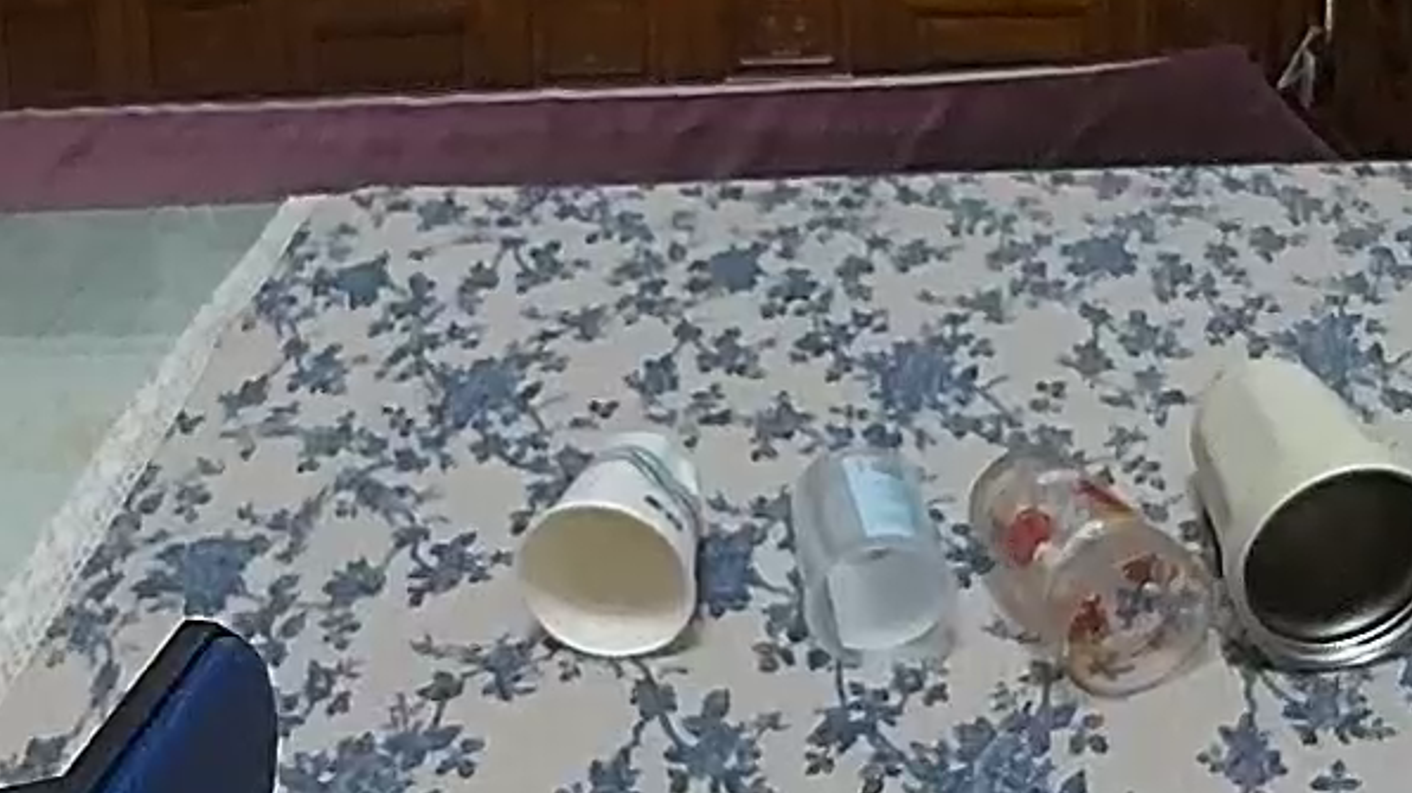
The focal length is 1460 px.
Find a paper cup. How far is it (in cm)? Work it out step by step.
Pixel: (610, 555)
Endpoints: (526, 536), (696, 549)
Apparent size = √((696 - 526)² + (549 - 536)²) = 170 px
Physical size ≈ 6.8 cm
Depth = focal length · physical size / apparent size = 1460 · 6.8 / 170 = 58.4 cm
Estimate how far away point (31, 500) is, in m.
0.654
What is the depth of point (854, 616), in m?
0.557
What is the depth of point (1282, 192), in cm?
100.5
